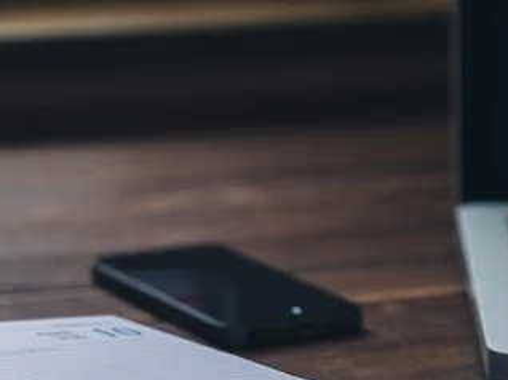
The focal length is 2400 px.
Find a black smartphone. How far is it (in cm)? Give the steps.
Pixel: (227, 296)
Opposite edges: (93, 267), (361, 324)
Size in the image = √((361 - 93)² + (324 - 267)²) = 274 px
True size ≈ 10.7 cm
Depth = focal length · true size / size in the image = 2400 · 10.7 / 274 = 93.7 cm
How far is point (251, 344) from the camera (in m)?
0.889
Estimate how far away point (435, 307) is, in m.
0.961
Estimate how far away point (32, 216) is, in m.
1.156
